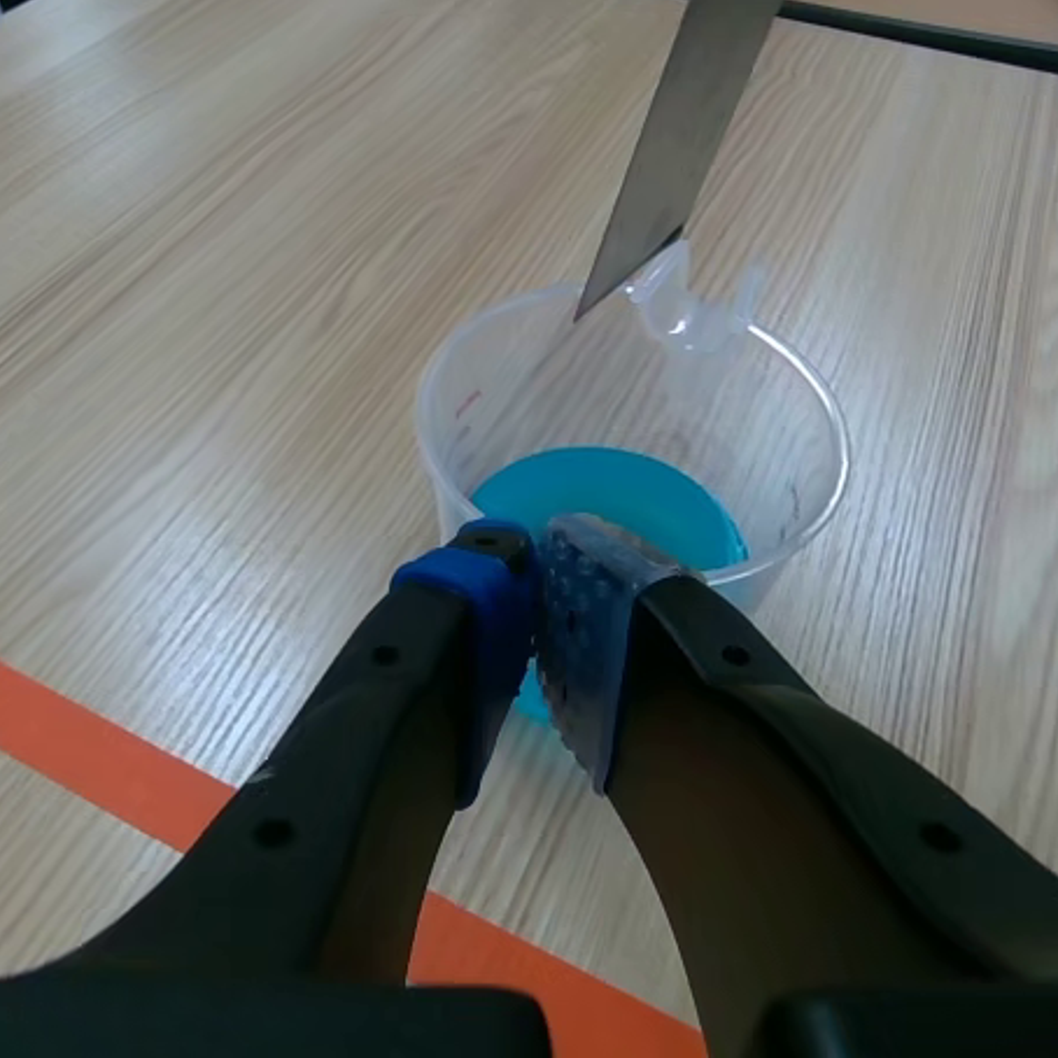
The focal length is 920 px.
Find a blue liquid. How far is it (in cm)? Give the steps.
Position in the image: (637, 492)
Endpoints: (495, 474), (734, 525)
Apparent size = sqrt((734 - 495)^2 + (525 - 474)^2) = 244 px
Actual size ≈ 6.7 cm
Distance = focal length * actual size / apparent size = 920 * 6.7 / 244 = 25.3 cm
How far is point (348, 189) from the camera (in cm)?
41.6
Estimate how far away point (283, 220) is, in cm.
40.0
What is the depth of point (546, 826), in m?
0.230
